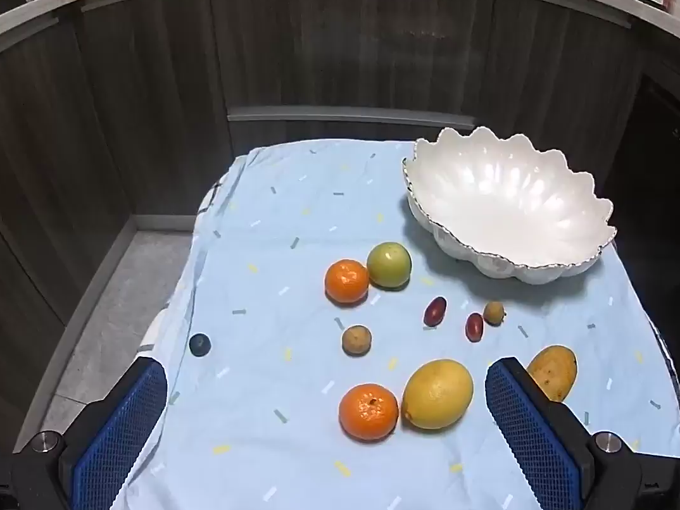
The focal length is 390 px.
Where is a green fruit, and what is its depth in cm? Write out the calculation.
Location: (388, 263)
Endpoints: (389, 242), (389, 288)
Size in pixels = 288 - 242 = 46 px
Physical size ≈ 4.7 cm
Distance = focal length · physical size / size in pixels = 390 · 4.7 / 46 = 39.8 cm
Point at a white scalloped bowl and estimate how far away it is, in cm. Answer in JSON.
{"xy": [504, 206], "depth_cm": 49.7}
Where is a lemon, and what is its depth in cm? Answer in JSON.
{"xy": [437, 392], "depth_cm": 27.2}
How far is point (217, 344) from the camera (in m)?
0.357
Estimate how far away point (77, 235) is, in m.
0.858
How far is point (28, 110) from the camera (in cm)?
61.4
